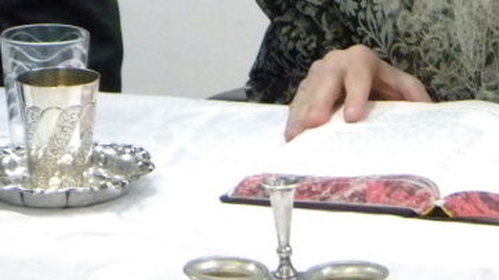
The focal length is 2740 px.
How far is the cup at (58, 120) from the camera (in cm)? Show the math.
Opposite edges: (59, 66), (69, 188)
Actual span ≈ 8.5 cm
Span in pixels = √((69 - 59)² + (188 - 66)²) = 122 px
Depth = focal length × actual span / span in pixels = 2740 × 8.5 / 122 = 190.9 cm
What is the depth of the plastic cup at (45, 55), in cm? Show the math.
Opposite edges: (21, 25), (21, 147)
Actual span ≈ 9.1 cm
Span in pixels = 147 - 25 = 122 px
Depth = focal length × actual span / span in pixels = 2740 × 9.1 / 122 = 204.4 cm
